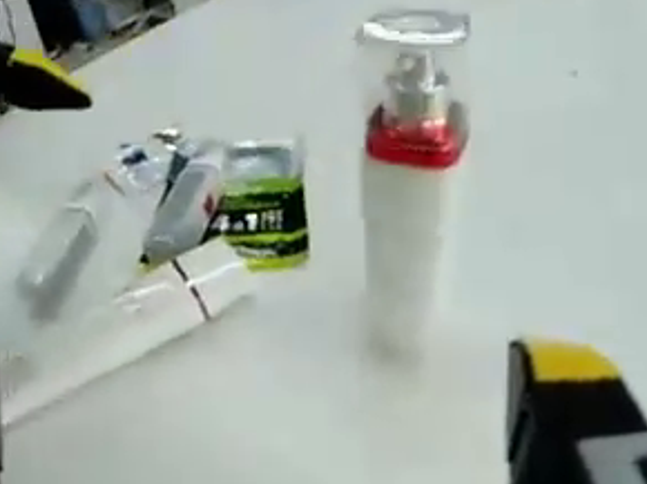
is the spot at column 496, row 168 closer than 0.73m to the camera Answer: yes
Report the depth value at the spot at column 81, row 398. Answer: 0.230m
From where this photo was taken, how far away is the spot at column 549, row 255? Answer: 0.280m
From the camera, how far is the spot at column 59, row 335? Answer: 0.242m
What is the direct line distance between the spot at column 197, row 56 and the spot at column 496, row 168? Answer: 0.456m
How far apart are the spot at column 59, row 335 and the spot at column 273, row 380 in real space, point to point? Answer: 0.128m
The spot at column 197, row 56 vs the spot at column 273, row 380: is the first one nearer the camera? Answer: no
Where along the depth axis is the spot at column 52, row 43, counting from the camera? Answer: 2.996m
